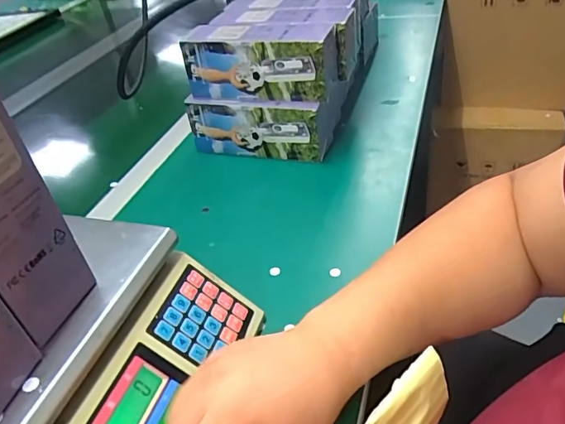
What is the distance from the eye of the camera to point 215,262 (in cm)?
53.3

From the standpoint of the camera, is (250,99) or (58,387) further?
(250,99)

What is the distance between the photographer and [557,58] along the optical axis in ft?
4.162

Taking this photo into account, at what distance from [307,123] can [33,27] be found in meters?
1.411

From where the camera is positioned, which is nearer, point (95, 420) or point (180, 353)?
point (95, 420)

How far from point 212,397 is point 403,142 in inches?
18.71

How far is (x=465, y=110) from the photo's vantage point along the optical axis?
129.0cm

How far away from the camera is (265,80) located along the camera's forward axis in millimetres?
612

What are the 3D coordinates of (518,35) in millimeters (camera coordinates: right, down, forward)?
(602, -451, 1210)

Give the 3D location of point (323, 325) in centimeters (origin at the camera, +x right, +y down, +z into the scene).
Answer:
(2.9, 8.2, 34.6)

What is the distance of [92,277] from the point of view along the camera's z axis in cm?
36.9

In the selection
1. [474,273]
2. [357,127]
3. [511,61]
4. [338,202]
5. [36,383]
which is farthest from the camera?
[511,61]

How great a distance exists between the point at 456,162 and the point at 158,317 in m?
1.115

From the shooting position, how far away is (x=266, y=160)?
664 mm

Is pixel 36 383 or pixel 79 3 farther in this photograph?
pixel 79 3

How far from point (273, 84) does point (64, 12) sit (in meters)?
1.478

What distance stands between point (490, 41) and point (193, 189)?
945mm

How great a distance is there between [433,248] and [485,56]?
3.326 feet

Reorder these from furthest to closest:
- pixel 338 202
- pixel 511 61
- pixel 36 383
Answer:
pixel 511 61 → pixel 338 202 → pixel 36 383

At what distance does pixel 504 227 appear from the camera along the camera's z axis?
1.259 feet

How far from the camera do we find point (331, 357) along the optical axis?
32.6cm

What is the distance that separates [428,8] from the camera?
1.108m

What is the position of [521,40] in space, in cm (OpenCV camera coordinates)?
(61.7, -44.1, 122.4)
